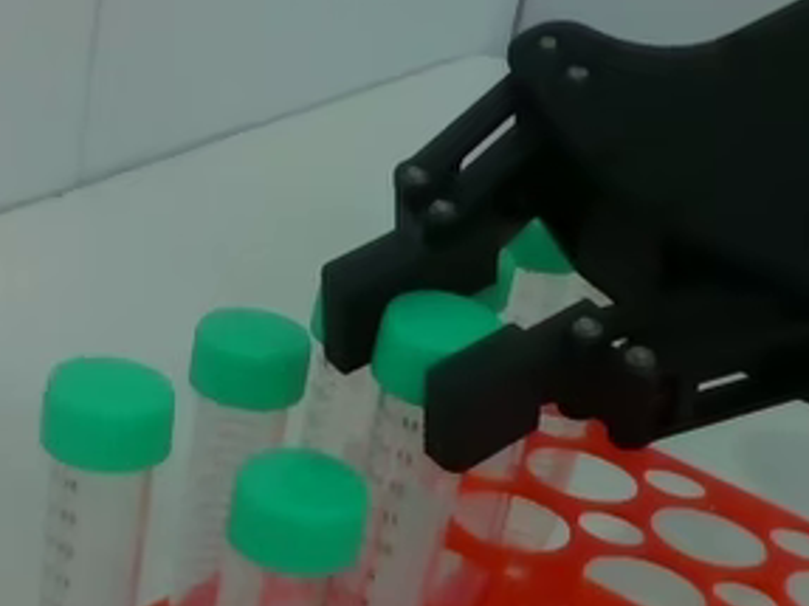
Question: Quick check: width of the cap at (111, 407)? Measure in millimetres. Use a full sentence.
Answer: To fit around the cap at (111, 407), the fingers should spread 20 mm.

